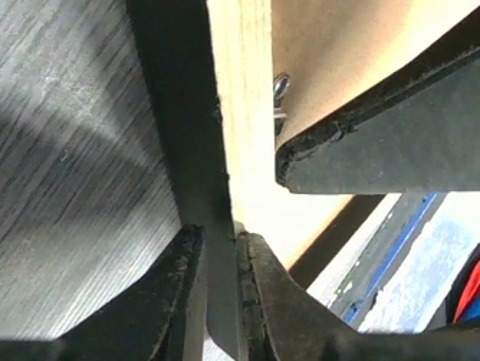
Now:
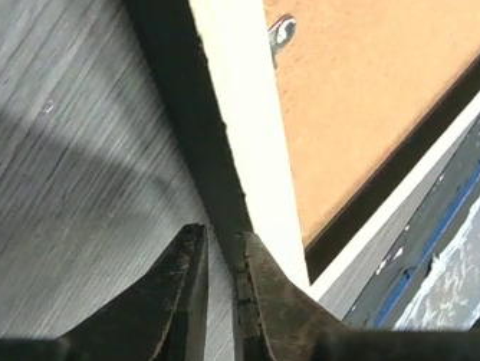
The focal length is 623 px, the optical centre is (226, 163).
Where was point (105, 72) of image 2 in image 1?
[116, 122]
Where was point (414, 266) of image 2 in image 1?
[361, 300]
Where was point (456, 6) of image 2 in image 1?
hidden
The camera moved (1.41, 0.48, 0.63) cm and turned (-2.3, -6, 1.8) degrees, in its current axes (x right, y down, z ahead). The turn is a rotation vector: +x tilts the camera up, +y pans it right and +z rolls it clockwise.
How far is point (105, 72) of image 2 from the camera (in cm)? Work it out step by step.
Same point in image 1: (116, 122)
Lens distortion: small
With the camera's turn undone = (116, 122) rotated by (2.3, 6, -1.8) degrees = (180, 100)
Parallax in x = 180 - 105 = 75 px
Pixels from centre = 180 - 226 = -46 px
Depth = (focal length * move right - pixels from centre * move ahead) / parallax = (623 * 1.41 - (-46) * 0.63) / 75 = (878.43 - (-28.98)) / 75 = 907.41 / 75 = 12.1 cm
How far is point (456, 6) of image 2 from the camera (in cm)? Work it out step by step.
Same point in image 1: hidden, so can't triangulate
Depth ≈ 21.0 cm
